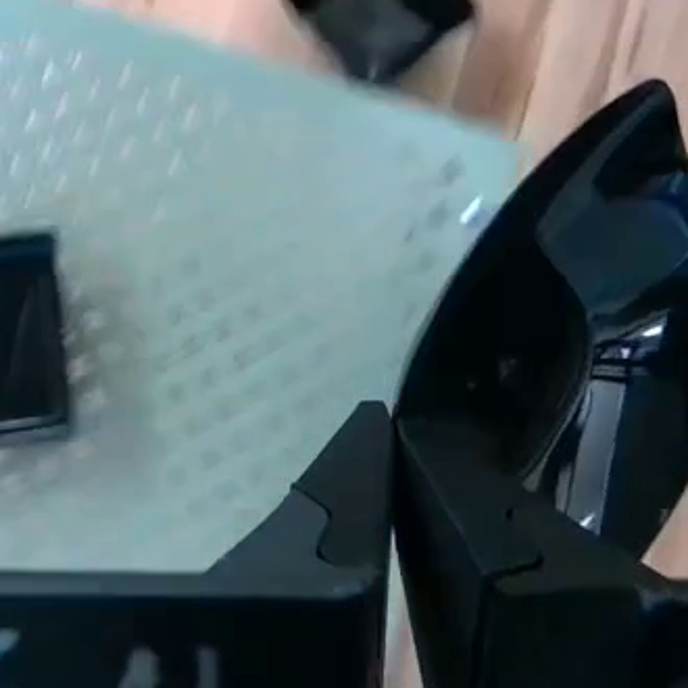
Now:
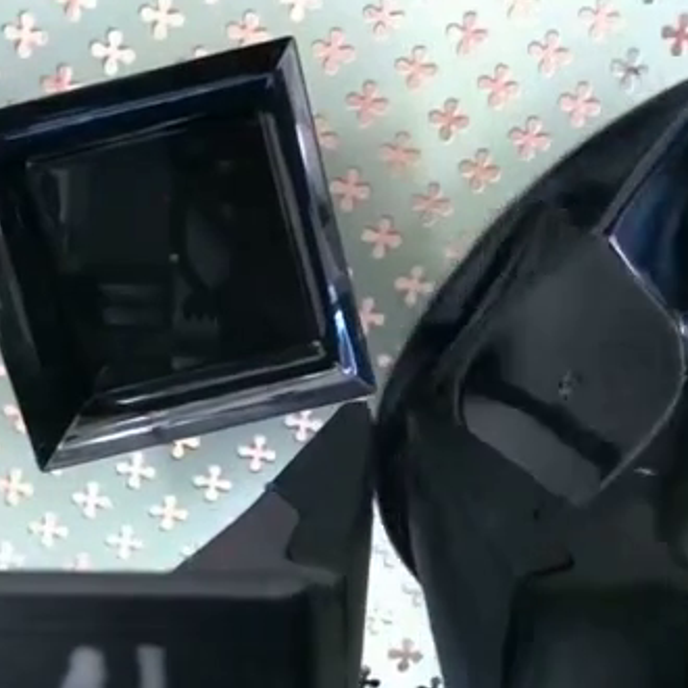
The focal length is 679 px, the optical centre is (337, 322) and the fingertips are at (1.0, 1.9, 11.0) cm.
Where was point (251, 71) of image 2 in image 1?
[35, 246]
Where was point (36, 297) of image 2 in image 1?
out of view
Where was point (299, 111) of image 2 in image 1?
[59, 270]
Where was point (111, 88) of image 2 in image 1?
out of view
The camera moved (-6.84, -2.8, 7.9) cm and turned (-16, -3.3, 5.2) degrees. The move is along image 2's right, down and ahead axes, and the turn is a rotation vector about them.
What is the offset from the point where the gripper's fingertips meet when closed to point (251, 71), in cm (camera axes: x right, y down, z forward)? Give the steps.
In image 1: (35, 246)
Lens distortion: small
With the camera's turn undone = (35, 246) rotated by (16, 3.3, -5.2) degrees = (48, 75)
Parallax in x = 48 − 251 = -203 px
Pixels from centre = 48 − 337 = -289 px
Depth = (focal length × move right − pixels from centre × move ahead) / parallax = (679 × (-6.84) − (-289) × 7.9) / (-203) = (-4644.36 − (-2283.1)) / (-203) = -2361.26 / (-203) = 11.6 cm
Right of the camera = (x − centre x) × depth / focal length = (251 − 337) × 11.6 / 679 = -1.5 cm
Down from the camera = (y − centre y) × depth / focal length = (71 − 322) × 11.6 / 679 = -4.3 cm
From the fingertips = (right, down, depth) − fingertips = (-1.5, -4.3, 11.6) − (1.0, 1.9, 11.0) = (-2.5, -6.2, 0.6) cm
Between the fingers? no
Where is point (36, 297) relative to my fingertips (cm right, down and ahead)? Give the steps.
In image 1: out of view, so can't triangulate
Depth by eye ≈ 12.0 cm
Right of the camera = (x − centre x) × depth / focal length = (36 − 337) × 12.0 / 679 = -5.3 cm
Down from the camera = (y − centre y) × depth / focal length = (297 − 322) × 12.0 / 679 = -0.4 cm
From the fingertips = (right, down, depth) − fingertips = (-5.3, -0.4, 12.0) − (1.0, 1.9, 11.0) = (-6.3, -2.3, 1.0) cm
Between the fingers? no
